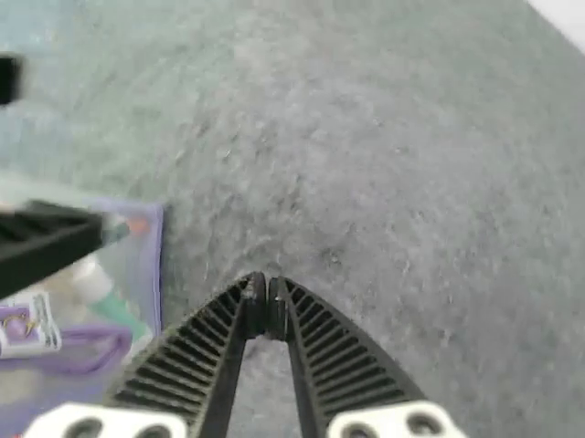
the pouch @ x=138, y=273 z distance from camera: 31 centimeters
point x=514, y=90 observed depth: 37 centimeters
lens-to-point x=27, y=306 distance: 29 centimeters
